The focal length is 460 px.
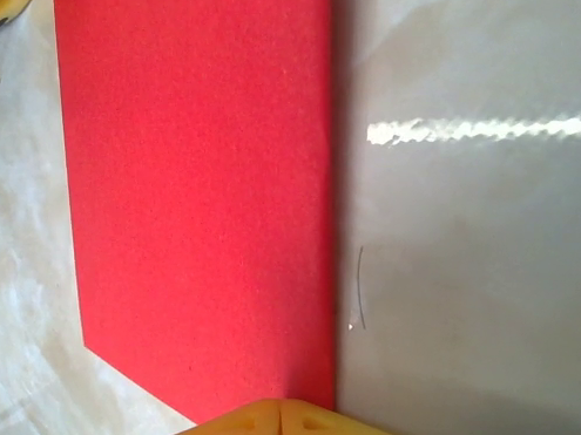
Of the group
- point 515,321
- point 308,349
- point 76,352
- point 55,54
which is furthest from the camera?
point 76,352

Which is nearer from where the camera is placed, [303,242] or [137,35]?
[303,242]

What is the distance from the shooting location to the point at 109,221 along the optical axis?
0.124 m

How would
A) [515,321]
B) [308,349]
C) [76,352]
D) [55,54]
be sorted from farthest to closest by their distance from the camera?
[76,352] > [55,54] > [308,349] > [515,321]

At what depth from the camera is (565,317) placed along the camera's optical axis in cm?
5.7

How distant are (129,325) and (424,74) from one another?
0.102 meters

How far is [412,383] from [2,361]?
22.6 cm

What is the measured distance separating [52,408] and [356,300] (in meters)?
0.167

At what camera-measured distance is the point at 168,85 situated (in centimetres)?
9.8

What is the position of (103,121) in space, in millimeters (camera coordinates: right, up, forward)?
(-47, 24, 118)

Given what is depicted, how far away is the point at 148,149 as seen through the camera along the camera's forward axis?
10.6 cm

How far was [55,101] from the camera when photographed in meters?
0.134

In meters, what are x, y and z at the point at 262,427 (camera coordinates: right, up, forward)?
(-0.005, -0.035, 0.074)

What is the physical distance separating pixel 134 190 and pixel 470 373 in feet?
0.280

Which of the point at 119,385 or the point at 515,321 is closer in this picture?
the point at 515,321

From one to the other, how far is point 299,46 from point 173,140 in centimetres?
3.8

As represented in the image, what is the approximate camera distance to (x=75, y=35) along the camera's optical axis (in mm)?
120

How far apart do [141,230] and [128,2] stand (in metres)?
0.052

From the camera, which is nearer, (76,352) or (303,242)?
(303,242)

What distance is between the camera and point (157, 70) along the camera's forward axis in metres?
0.100

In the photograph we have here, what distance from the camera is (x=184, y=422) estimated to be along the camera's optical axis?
0.118 metres

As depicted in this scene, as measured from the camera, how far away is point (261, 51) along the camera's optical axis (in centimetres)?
8.0

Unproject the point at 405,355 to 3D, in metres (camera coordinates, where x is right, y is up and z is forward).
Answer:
(0.018, -0.022, 0.072)
